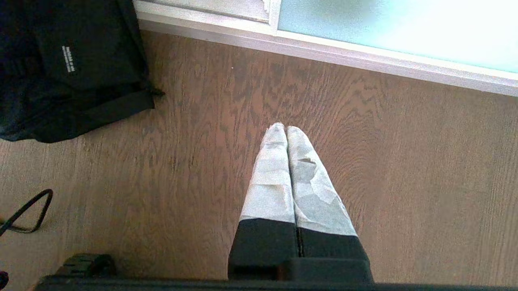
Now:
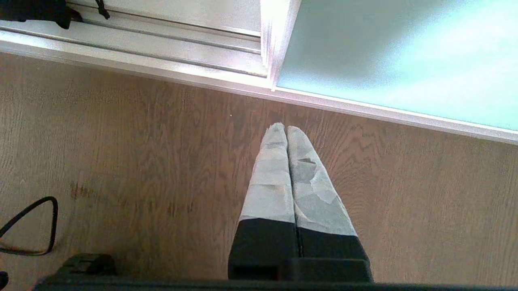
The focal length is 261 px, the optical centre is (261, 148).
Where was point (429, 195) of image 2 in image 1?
[432, 149]
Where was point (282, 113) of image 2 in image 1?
[284, 65]
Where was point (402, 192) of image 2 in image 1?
[405, 146]
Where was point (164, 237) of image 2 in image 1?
[165, 192]
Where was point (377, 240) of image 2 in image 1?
[380, 194]
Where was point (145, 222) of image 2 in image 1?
[146, 177]
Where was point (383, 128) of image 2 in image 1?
[385, 80]
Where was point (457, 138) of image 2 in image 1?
[459, 91]
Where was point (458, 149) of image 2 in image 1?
[461, 101]
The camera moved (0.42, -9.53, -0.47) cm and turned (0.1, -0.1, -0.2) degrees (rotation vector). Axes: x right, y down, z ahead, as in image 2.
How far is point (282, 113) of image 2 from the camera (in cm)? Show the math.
Same point in image 1: (284, 65)
Lens distortion: small
Corrected for the turn = (284, 65) rotated by (-0.1, 0.1, 0.2) degrees = (285, 66)
Shift in y = 66 − 113 = -47 px
Pixels from centre = 66 − 148 = -82 px
Depth = (focal length × move down − pixels from centre × move ahead) / shift = (261 × (-9.53) − (-82) × (-0.47)) / (-47) = (-2487.33 − 38.54) / (-47) = -2525.87 / (-47) = 53.7 cm
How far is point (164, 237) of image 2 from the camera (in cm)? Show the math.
Same point in image 1: (165, 192)
Lens distortion: small
Corrected for the turn = (165, 192) rotated by (-0.1, 0.1, 0.2) degrees = (165, 192)
Shift in y = 192 − 237 = -45 px
Pixels from centre = 192 − 148 = 44 px
Depth = (focal length × move down − pixels from centre × move ahead) / shift = (261 × (-9.53) − 44 × (-0.47)) / (-45) = (-2487.33 − (-20.68)) / (-45) = -2466.65 / (-45) = 54.8 cm
